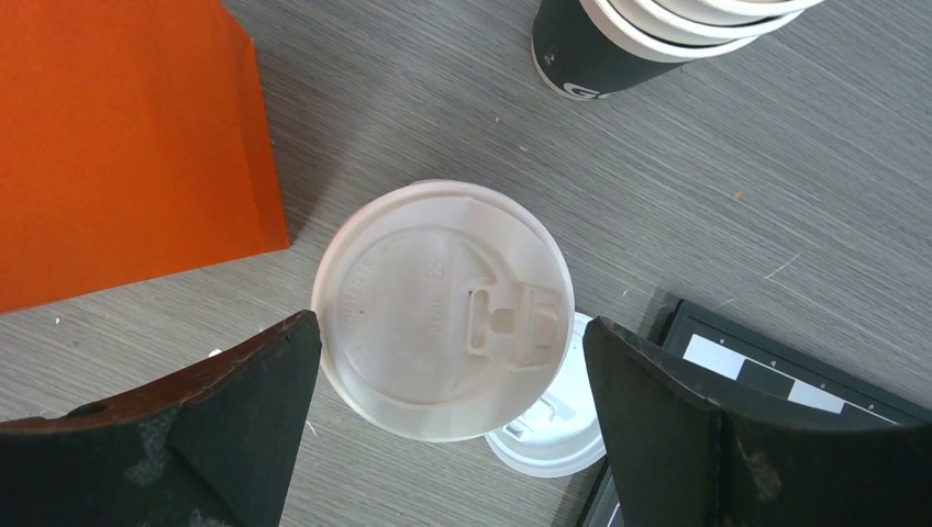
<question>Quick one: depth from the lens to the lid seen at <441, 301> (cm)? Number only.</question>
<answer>15.2</answer>
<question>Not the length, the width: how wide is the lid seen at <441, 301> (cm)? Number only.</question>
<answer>8.1</answer>
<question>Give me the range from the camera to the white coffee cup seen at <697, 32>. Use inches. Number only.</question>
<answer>6.0</answer>
